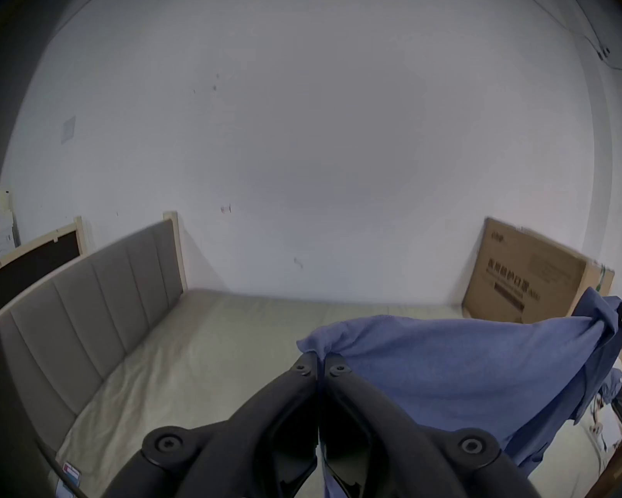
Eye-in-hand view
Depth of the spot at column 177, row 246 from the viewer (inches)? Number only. 36.7
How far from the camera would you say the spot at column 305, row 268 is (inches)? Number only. 38.9
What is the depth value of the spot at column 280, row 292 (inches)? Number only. 40.6
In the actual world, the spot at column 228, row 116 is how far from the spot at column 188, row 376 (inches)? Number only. 38.4
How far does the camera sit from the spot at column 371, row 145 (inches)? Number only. 31.9
